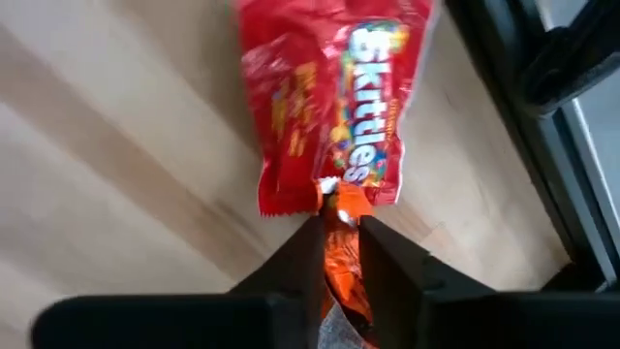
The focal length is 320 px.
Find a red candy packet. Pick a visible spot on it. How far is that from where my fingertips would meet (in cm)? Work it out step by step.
Where the fingertips would meet: pixel (346, 228), depth ≈ 10.9 cm
Red candy packet: pixel (332, 49), depth ≈ 9.3 cm
Ahead = object depth - fingertip depth = 9.3 - 10.9 = -1.6 cm
Right of the fingertips ≈ -0.6 cm
Down from the fingertips ≈ -5.6 cm
Total distance = √(ahead² + right² + down²) = √((-1.6)² + (-0.6)² + (-5.6)²) = 5.9 cm
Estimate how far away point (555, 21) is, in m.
0.127
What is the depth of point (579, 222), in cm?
17.5
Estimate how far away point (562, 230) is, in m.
0.183
